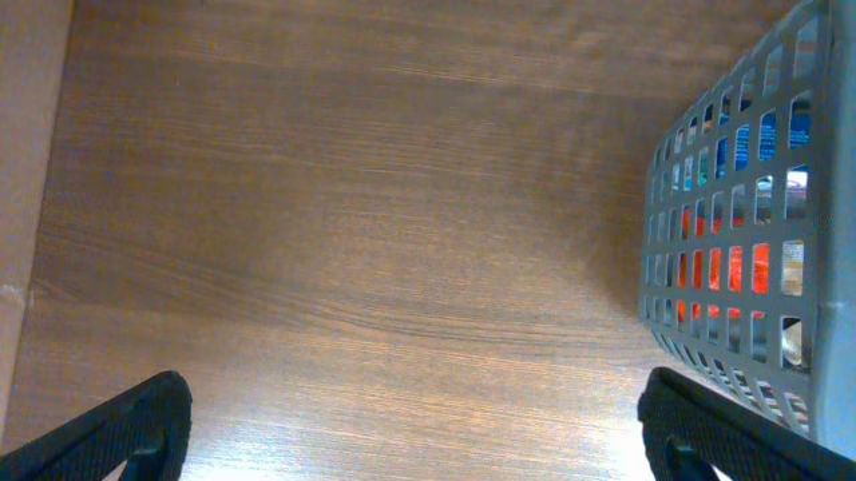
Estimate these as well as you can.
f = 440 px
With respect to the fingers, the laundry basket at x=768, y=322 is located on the right.
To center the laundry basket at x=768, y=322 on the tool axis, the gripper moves 159mm to the right and 50mm down.
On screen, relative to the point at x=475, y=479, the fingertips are higher.
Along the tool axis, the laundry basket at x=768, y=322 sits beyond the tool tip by 94mm.
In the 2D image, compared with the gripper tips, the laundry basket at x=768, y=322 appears higher.
